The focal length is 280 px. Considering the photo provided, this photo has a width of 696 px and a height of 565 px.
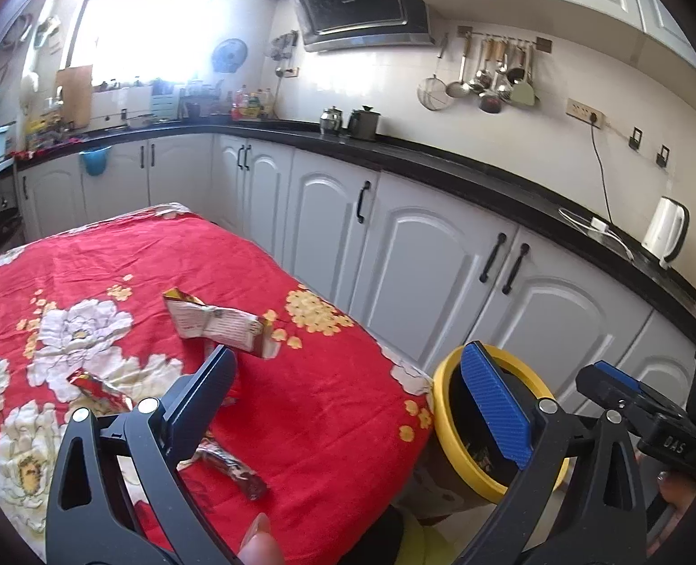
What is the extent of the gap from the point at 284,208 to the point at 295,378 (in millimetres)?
913

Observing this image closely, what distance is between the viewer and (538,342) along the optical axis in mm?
538

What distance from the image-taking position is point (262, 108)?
1.648 meters

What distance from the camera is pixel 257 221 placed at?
1246mm

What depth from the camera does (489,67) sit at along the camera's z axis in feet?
2.550

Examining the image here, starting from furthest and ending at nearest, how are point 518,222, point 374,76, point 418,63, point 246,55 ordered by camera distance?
point 246,55 → point 374,76 → point 418,63 → point 518,222

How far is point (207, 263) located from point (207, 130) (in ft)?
4.623

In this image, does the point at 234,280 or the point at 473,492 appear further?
the point at 234,280

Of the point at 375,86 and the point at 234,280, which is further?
the point at 375,86

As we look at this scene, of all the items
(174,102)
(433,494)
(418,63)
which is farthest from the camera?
(174,102)

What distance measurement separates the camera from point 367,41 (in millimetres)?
1041

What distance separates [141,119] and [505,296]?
7.163ft

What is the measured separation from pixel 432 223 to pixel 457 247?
0.288ft

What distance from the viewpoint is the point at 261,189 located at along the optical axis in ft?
3.776

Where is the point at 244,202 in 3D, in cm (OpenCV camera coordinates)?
(-52.5, -40.4, 129.2)

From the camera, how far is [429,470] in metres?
0.292

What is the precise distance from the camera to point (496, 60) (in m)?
0.742

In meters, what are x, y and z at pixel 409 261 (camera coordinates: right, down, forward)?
(0.168, -0.058, 0.743)

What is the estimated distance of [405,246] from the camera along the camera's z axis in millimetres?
738

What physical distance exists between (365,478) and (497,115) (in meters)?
1.245

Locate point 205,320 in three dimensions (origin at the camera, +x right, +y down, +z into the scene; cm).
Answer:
(-14.3, 4.0, 25.1)

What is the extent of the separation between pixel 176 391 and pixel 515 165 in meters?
1.218

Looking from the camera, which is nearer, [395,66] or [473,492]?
[473,492]
